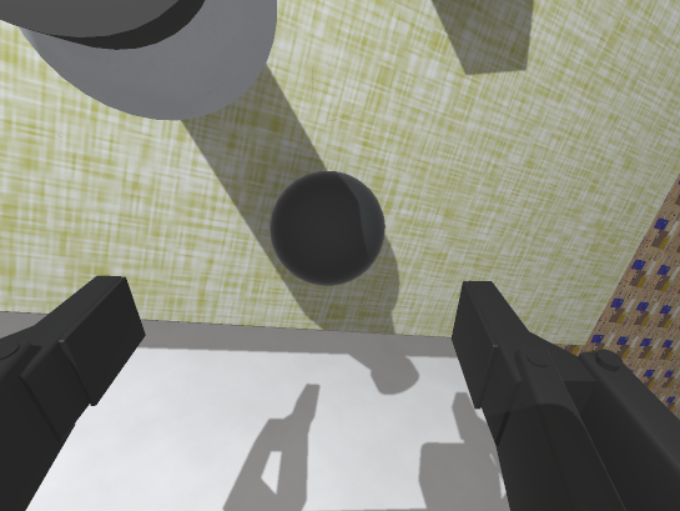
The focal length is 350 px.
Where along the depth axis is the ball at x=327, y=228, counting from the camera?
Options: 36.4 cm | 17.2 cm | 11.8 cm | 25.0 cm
17.2 cm
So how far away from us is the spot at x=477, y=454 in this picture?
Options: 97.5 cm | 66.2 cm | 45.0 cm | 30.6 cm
30.6 cm
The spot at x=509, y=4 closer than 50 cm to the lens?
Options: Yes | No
Yes
